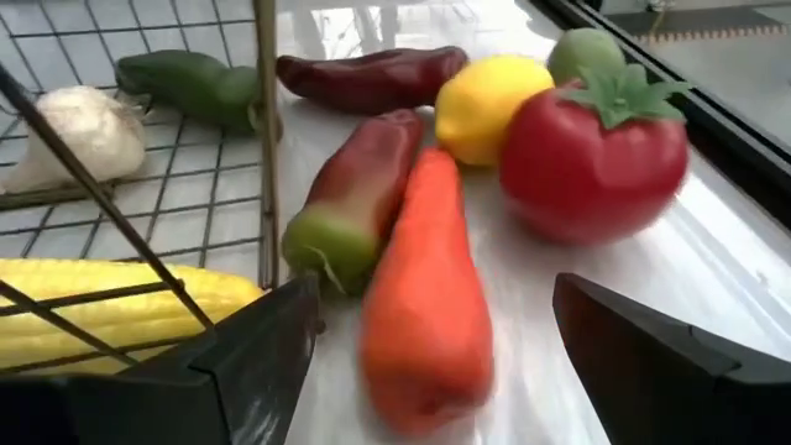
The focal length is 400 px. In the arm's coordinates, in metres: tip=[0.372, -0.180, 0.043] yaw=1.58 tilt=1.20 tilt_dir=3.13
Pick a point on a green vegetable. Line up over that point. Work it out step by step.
Green vegetable: at (192, 84)
Where the gripper would land: (435, 316)
Gap right in the picture ≈ -0.133 m
Gap up in the picture ≈ 0.159 m
Picture right, in the arm's axes = (cos(yaw), sin(yaw)) = (cos(1.58), sin(1.58)) = (-0.009, 1.000)
Picture up, in the arm's axes = (-sin(yaw), cos(yaw)) = (-1.000, -0.009)
Move = gap right × picture right + gap up × picture up = -0.133 × (-0.009, 1.000) + 0.159 × (-1.000, -0.009) = (-0.158, -0.134) m
New position = tip + move = (0.372, -0.180) + (-0.158, -0.134) = (0.214, -0.314) m
Length of the move = √((-0.158)² + (-0.134)²) = 0.207 m
Lined up before the move (within 0.02 m)? 0.207 ≥ 0.02, so no
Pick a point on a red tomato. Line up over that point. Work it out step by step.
Red tomato: at (593, 153)
Where the gripper would land: (435, 316)
Gap right in the picture ≈ 0.058 m
Gap up in the picture ≈ 0.055 m
Picture right, in the arm's axes = (cos(yaw), sin(yaw)) = (cos(1.58), sin(1.58)) = (-0.009, 1.000)
Picture up, in the arm's axes = (-sin(yaw), cos(yaw)) = (-1.000, -0.009)
Move = gap right × picture right + gap up × picture up = 0.058 × (-0.009, 1.000) + 0.055 × (-1.000, -0.009) = (-0.056, 0.058) m
New position = tip + move = (0.372, -0.180) + (-0.056, 0.058) = (0.316, -0.122) m
Length of the move = √((-0.056)² + 0.058²) = 0.081 m
Lined up before the move (within 0.02 m)? 0.081 ≥ 0.02, so no
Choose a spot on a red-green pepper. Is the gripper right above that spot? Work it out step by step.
Red-green pepper: at (360, 199)
Where the gripper would land: (435, 316)
Gap right in the picture ≈ -0.026 m
Gap up in the picture ≈ 0.057 m
Picture right, in the arm's axes = (cos(yaw), sin(yaw)) = (cos(1.58), sin(1.58)) = (-0.009, 1.000)
Picture up, in the arm's axes = (-sin(yaw), cos(yaw)) = (-1.000, -0.009)
Move = gap right × picture right + gap up × picture up = -0.026 × (-0.009, 1.000) + 0.057 × (-1.000, -0.009) = (-0.057, -0.027) m
New position = tip + move = (0.372, -0.180) + (-0.057, -0.027) = (0.315, -0.207) m
Length of the move = √((-0.057)² + (-0.027)²) = 0.063 m
Lined up (within 0.02 m)? 0.063 ≥ 0.02, so no
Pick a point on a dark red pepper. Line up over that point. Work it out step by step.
Dark red pepper: at (372, 74)
Where the gripper would land: (435, 316)
Gap right in the picture ≈ -0.027 m
Gap up in the picture ≈ 0.167 m
Picture right, in the arm's axes = (cos(yaw), sin(yaw)) = (cos(1.58), sin(1.58)) = (-0.009, 1.000)
Picture up, in the arm's axes = (-sin(yaw), cos(yaw)) = (-1.000, -0.009)
Move = gap right × picture right + gap up × picture up = -0.027 × (-0.009, 1.000) + 0.167 × (-1.000, -0.009) = (-0.167, -0.029) m
New position = tip + move = (0.372, -0.180) + (-0.167, -0.029) = (0.205, -0.209) m
Length of the move = √((-0.167)² + (-0.029)²) = 0.169 m
Lined up before the move (within 0.02 m)? 0.169 ≥ 0.02, so no
